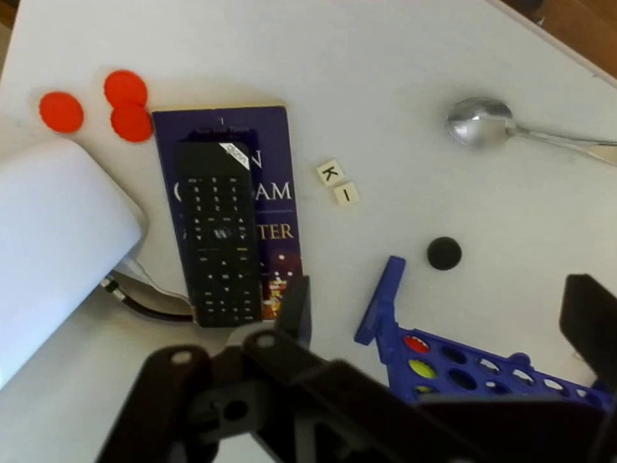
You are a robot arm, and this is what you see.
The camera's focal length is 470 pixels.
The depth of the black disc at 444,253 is 429 millimetres.
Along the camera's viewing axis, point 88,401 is 522 millimetres out.
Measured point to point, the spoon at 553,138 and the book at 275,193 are 238 millimetres apart.
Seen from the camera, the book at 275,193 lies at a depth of 392 millimetres.
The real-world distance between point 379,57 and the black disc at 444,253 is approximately 182 millimetres.
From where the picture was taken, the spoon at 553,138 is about 381 millimetres away.
